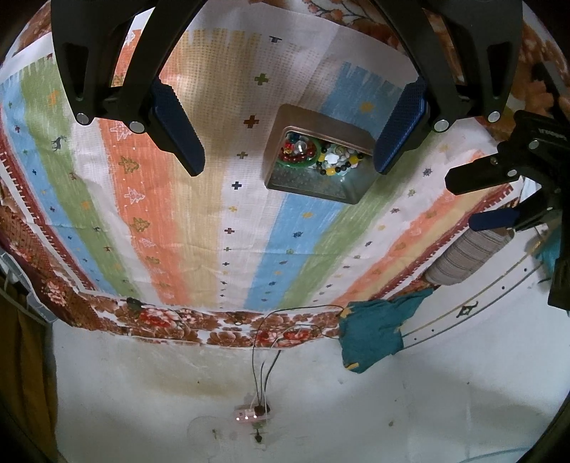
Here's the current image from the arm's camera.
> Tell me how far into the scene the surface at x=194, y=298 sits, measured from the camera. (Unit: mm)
Maybe 664 mm.
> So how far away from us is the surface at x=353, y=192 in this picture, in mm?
The camera is 317 mm from the surface at x=353, y=192.
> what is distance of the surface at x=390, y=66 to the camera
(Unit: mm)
Close to 187 mm.
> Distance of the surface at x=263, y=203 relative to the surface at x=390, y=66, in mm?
~297 mm
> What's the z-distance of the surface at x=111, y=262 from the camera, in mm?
I'd say 466 mm.
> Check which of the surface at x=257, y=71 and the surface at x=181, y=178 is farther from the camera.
The surface at x=181, y=178 is the farther one.
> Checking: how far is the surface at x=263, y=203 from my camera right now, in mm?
That's 380 mm.
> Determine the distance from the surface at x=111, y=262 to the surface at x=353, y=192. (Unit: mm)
They're about 624 mm apart.
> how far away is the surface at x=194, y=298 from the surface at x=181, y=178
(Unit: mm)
Approximately 491 mm.
